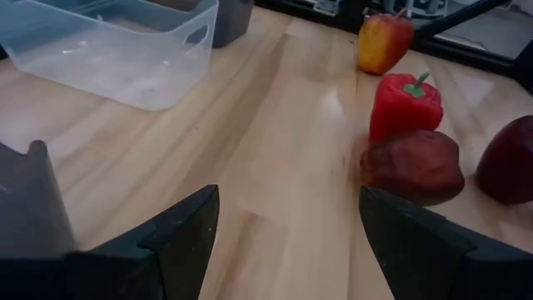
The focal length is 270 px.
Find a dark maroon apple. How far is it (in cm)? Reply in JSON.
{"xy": [504, 177], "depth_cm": 24.9}
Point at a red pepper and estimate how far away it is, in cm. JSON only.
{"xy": [408, 108], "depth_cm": 24.2}
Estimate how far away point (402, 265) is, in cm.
7.9
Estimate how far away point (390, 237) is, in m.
0.08
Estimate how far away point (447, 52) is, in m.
0.55
